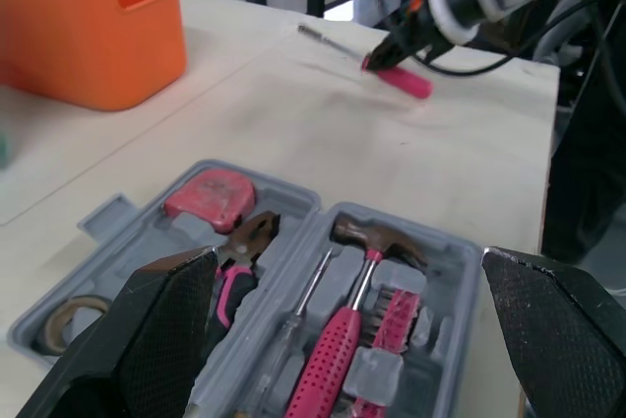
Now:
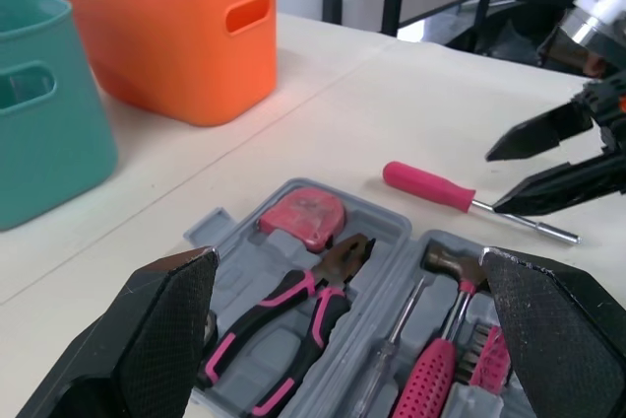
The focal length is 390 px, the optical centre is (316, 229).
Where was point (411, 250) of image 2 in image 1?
[319, 224]
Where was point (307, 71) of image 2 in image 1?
[221, 51]
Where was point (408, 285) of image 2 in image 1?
[316, 258]
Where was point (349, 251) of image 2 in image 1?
[257, 229]
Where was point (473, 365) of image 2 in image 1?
[377, 328]
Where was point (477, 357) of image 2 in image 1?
[381, 320]
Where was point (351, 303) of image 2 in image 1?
[259, 279]
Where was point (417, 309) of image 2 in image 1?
[324, 280]
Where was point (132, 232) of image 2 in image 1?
[25, 226]
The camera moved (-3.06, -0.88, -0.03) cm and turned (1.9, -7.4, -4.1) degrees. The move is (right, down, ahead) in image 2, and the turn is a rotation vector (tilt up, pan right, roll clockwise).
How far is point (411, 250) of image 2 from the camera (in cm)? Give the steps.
Match in image 1: (319, 224)
Lens distortion: small
With the camera's turn undone = (319, 224) rotated by (-1.9, 7.4, 4.1) degrees = (370, 239)
Parallax in x = 370 - 411 = -41 px
Pixels from centre = 370 - 316 = 54 px
Depth = (focal length × move right - pixels from centre × move ahead) / parallax = (390 × (-3.06) - 54 × (-0.03)) / (-41) = (-1193.4 - (-1.62)) / (-41) = -1191.78 / (-41) = 29.1 cm
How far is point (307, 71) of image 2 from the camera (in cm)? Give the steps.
Match in image 1: (221, 51)
Lens distortion: small
With the camera's turn undone = (221, 51) rotated by (-1.9, 7.4, 4.1) degrees = (286, 66)
Parallax in x = 286 - 307 = -21 px
Pixels from centre = 286 - 316 = -30 px
Depth = (focal length × move right - pixels from centre × move ahead) / parallax = (390 × (-3.06) - (-30) × (-0.03)) / (-21) = (-1193.4 - 0.9) / (-21) = -1194.3 / (-21) = 56.9 cm
